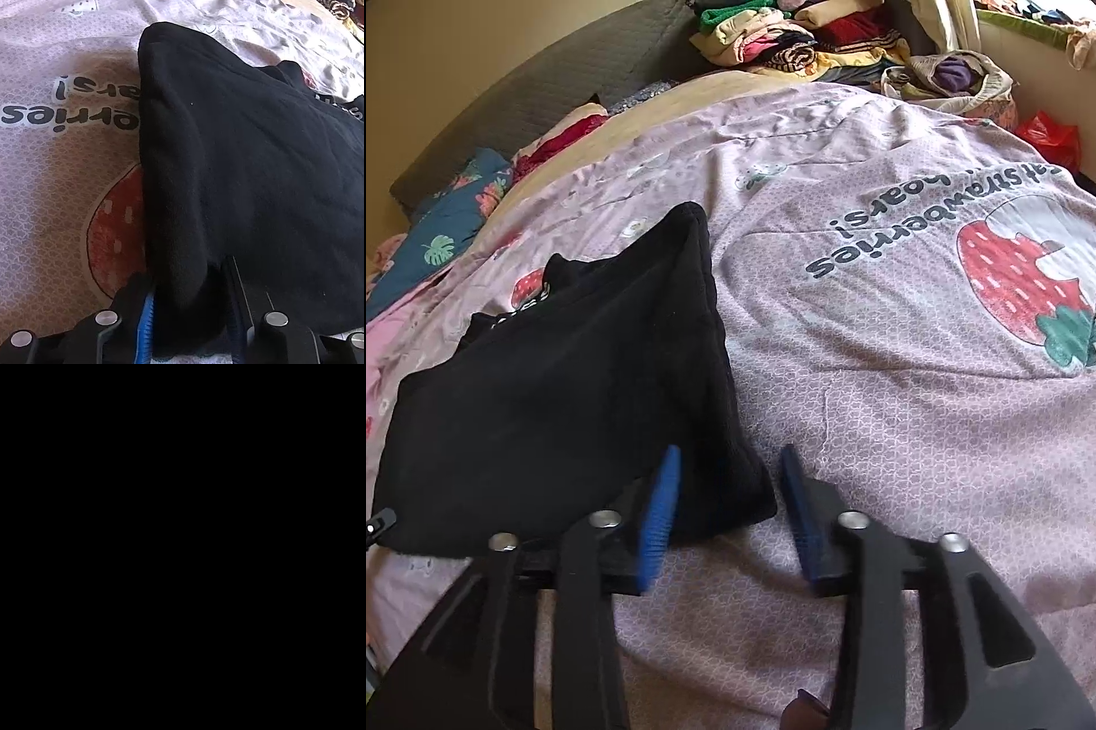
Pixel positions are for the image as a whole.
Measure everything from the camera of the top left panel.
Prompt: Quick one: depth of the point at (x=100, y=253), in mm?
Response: 128 millimeters

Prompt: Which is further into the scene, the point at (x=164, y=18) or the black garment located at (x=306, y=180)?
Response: The point at (x=164, y=18)

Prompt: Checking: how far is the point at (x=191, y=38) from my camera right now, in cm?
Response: 19.4 centimeters

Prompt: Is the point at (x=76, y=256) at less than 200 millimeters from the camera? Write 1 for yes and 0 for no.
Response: 1

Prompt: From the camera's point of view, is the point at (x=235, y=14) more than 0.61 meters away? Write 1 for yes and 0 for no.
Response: 0

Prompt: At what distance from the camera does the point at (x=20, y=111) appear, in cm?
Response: 15.6 centimeters

